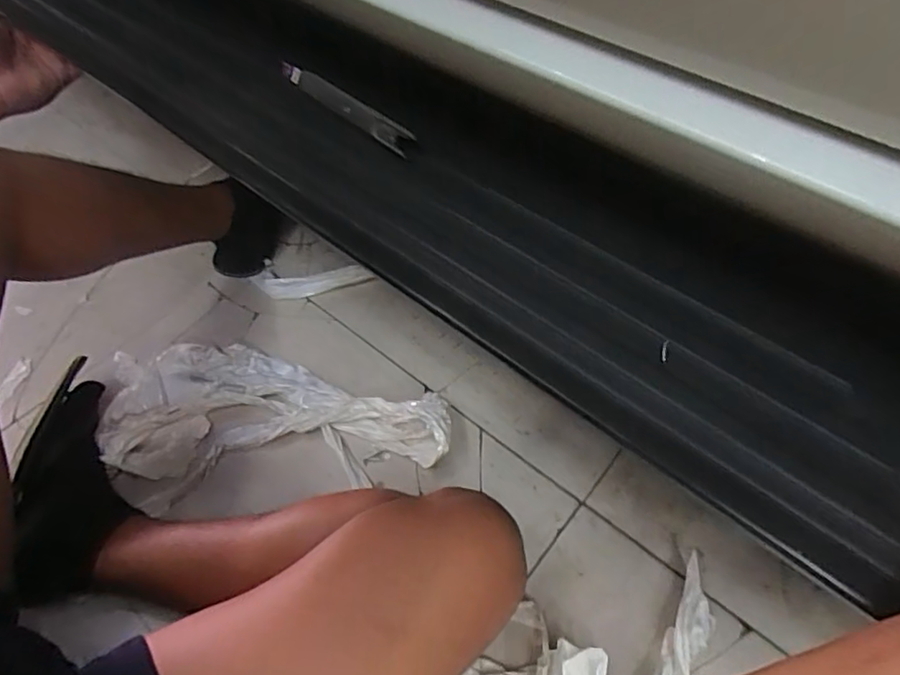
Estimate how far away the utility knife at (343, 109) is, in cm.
40.9
